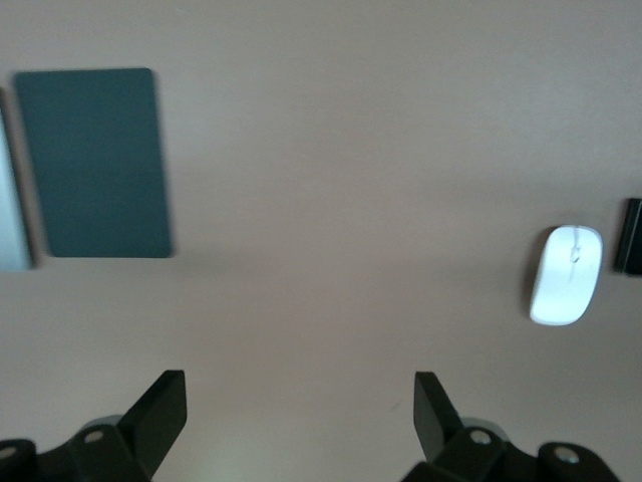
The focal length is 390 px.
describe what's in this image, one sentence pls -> A white computer mouse and a dark teal rectangular pad sit on a plain light surface, with a pale blue object and a black object cut off at the sides and two black gripper fingers at the bottom.
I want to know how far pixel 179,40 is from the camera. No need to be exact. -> The picture puts pixel 179,40 at a depth of 40 centimeters.
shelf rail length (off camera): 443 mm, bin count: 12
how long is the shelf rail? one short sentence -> The shelf rail is 443 mm long.
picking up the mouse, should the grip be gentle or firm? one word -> Gentle
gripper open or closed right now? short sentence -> The gripper is open.
